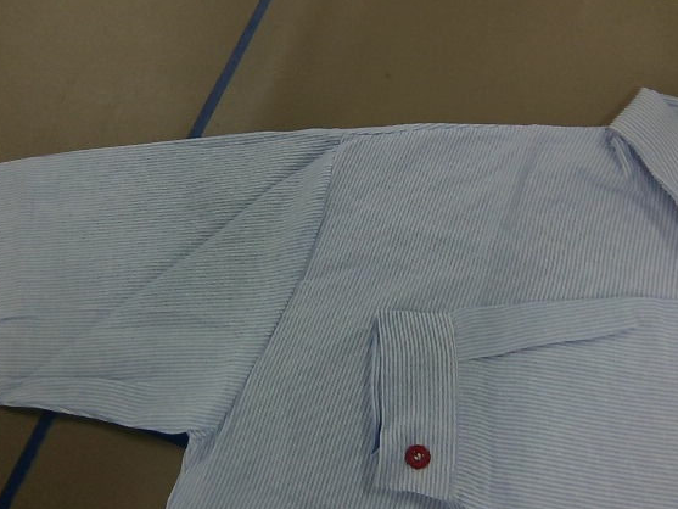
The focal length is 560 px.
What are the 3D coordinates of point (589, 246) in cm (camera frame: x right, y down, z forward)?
(15.3, -0.5, 34.6)

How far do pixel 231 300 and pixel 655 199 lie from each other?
27.2 cm

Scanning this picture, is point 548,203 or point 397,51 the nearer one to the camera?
point 548,203

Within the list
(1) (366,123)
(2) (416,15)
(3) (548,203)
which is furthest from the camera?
(2) (416,15)

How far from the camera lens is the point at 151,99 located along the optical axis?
1.417 ft

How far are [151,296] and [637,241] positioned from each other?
306mm

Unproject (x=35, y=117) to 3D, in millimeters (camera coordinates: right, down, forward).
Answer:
(-236, -107, 438)

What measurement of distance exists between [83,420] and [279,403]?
0.12m

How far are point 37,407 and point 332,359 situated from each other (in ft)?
0.60

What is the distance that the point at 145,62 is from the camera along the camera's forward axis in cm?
44.7

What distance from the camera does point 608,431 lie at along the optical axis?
0.30m

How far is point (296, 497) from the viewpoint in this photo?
0.31m

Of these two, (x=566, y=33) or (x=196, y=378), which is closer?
(x=196, y=378)

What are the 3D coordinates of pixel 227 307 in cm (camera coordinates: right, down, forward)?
(-7.1, 3.4, 35.6)

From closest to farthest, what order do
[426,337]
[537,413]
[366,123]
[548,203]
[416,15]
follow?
[537,413] < [426,337] < [548,203] < [366,123] < [416,15]

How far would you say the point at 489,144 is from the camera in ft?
1.25

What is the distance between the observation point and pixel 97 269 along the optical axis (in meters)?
0.38

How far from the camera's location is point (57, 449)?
33.4cm

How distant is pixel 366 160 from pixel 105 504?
268mm

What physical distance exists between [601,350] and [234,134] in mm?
280

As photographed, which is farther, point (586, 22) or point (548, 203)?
point (586, 22)

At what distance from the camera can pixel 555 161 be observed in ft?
1.21

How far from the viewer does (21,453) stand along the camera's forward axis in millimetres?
336
